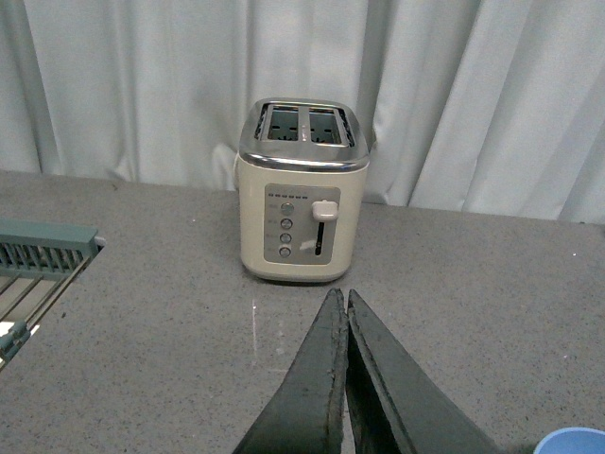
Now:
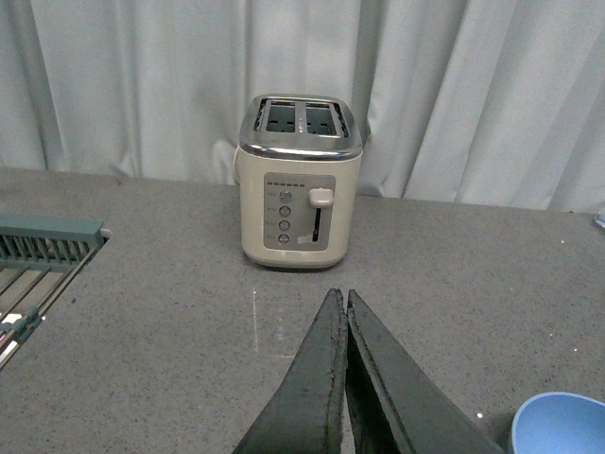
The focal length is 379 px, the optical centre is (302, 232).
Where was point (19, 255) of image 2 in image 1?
[10, 263]
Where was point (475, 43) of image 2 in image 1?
[486, 48]
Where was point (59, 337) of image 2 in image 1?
[46, 355]
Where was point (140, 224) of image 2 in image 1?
[136, 232]
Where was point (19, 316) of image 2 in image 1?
[9, 326]
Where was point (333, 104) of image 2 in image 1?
[337, 109]
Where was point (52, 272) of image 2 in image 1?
[44, 281]
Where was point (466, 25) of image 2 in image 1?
[478, 28]
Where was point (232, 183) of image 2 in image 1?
[232, 188]
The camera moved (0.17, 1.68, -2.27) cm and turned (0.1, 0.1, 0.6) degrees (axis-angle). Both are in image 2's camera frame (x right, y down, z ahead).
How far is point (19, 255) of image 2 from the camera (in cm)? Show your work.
Same point in image 1: (10, 263)
Lens distortion: small
Without the rotation = (10, 263) rotated by (-0.1, -0.1, -0.6) degrees = (9, 267)
Parallax in y = 267 − 255 = 12 px
Pixels from centre = 267 − 232 = 35 px
Depth = (focal length × move down − pixels from centre × move ahead) / parallax = (379 × 1.68 − 35 × (-2.27)) / 12 = (636.72 − (-79.45)) / 12 = 716.17 / 12 = 59.7 cm
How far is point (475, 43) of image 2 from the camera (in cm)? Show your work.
Same point in image 1: (486, 48)
Lens distortion: small
Without the rotation = (486, 48) rotated by (-0.1, -0.1, -0.6) degrees = (483, 47)
Parallax in x = 483 − 475 = 8 px, too small to triangulate
Depth by eye ≈ 55.7 cm
